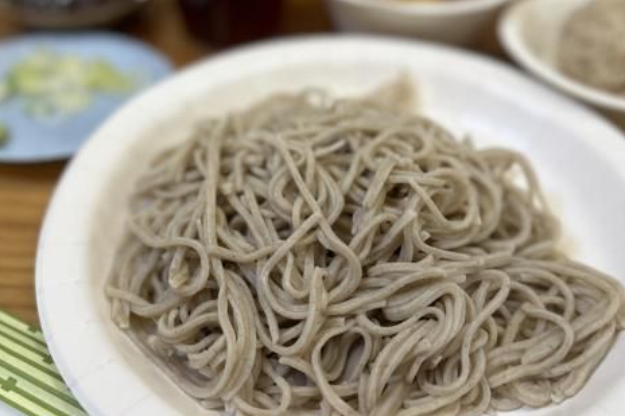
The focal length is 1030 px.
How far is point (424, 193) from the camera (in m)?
0.365
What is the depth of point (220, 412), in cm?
33.6
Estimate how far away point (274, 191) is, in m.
0.373
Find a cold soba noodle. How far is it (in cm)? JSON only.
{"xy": [353, 278], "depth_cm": 35.7}
